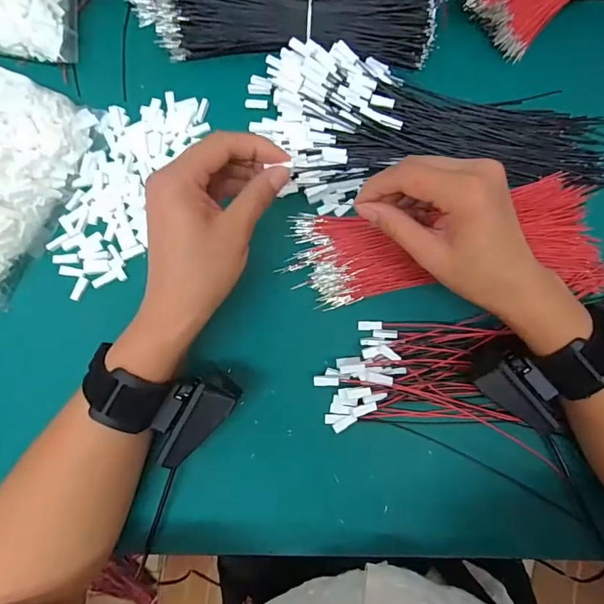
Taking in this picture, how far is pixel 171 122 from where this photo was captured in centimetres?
38.5

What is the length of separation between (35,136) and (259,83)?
0.185m

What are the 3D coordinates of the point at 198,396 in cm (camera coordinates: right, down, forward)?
(-6.7, 6.2, 28.2)

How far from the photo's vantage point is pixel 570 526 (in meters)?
0.302

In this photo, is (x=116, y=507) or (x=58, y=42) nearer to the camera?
(x=116, y=507)

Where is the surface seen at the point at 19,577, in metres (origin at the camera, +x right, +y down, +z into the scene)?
(-0.162, 0.160, 0.255)

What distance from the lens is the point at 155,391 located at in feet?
0.898

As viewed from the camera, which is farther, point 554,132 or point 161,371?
point 554,132

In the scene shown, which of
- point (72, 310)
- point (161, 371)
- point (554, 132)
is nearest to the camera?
point (161, 371)

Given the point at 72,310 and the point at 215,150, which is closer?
the point at 215,150

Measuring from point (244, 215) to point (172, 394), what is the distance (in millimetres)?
127

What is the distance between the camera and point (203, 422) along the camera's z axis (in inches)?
11.49

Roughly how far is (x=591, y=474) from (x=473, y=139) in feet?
0.931

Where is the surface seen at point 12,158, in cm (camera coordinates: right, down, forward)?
(-21.9, -10.9, 34.9)

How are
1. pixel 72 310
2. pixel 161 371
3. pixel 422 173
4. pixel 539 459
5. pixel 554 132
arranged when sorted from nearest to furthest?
pixel 422 173, pixel 161 371, pixel 539 459, pixel 554 132, pixel 72 310

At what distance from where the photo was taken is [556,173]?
13.63 inches

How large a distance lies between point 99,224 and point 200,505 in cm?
24.2

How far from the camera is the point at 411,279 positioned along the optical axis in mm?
346

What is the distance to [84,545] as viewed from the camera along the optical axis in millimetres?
279

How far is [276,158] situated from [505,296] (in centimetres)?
17.0

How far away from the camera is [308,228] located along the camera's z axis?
0.357 meters

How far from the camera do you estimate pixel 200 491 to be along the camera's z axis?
13.17 inches

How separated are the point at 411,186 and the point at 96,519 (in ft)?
0.952
